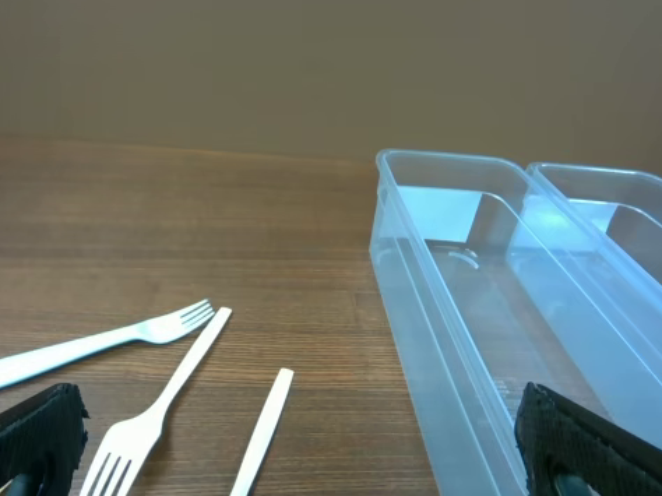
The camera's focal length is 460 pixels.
If I poke the fork handle at (2, 372) on its right side, will it slide toward the centre of the photo? Answer in JSON. Answer: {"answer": "no"}
Would pulling the fork handle at (2, 372) to the right bring it closer to the centre of the photo? Answer in JSON. Answer: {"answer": "yes"}
To push the container at (499, 270) off the farther of the photo's left and right edges, which side of it do I poke, left or right? Answer in JSON. Answer: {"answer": "right"}
